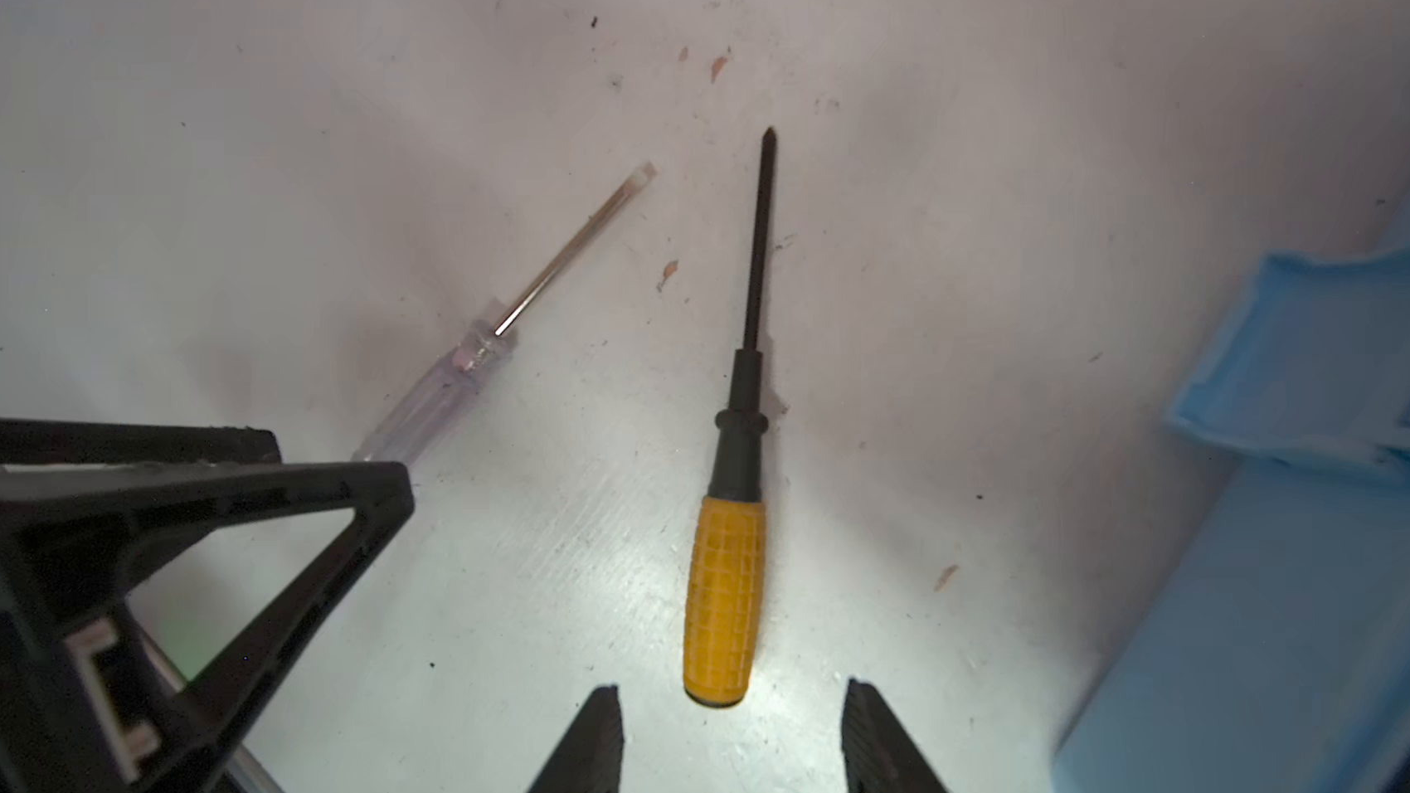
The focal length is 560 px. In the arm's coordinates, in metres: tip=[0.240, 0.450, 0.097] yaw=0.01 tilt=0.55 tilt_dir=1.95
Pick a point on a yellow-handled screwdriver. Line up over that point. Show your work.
Yellow-handled screwdriver: pixel (726, 592)
Where the gripper would land: (770, 592)
Offset right in the image ≈ -0.011 m
Offset up in the image ≈ 0.002 m
Image right, in the arm's axes = (cos(yaw), sin(yaw)) = (cos(0.01), sin(0.01)) = (1.000, 0.010)
Image up, in the arm's axes = (-sin(yaw), cos(yaw)) = (-0.010, 1.000)
Move = offset right * image right + offset up * image up = -0.011 * (1.000, 0.010) + 0.002 * (-0.010, 1.000) = (-0.011, 0.002) m
New position = tip + move = (0.240, 0.450) + (-0.011, 0.002) = (0.229, 0.452) m
Distance to move = sqrt((-0.011)^2 + 0.002^2) = 0.011 m
Lined up already (within 0.02 m)? 0.011 < 0.02, so yes
